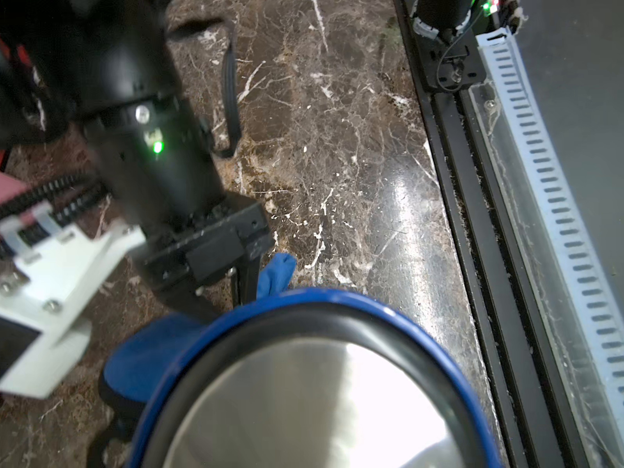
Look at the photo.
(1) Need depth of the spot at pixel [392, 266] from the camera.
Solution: Somewhere near 272 millimetres.
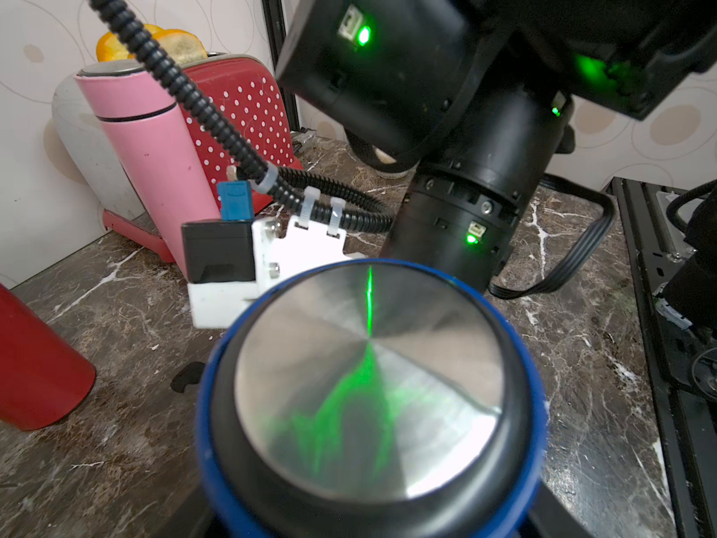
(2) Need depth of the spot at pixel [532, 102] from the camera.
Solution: Somewhere near 116 millimetres.
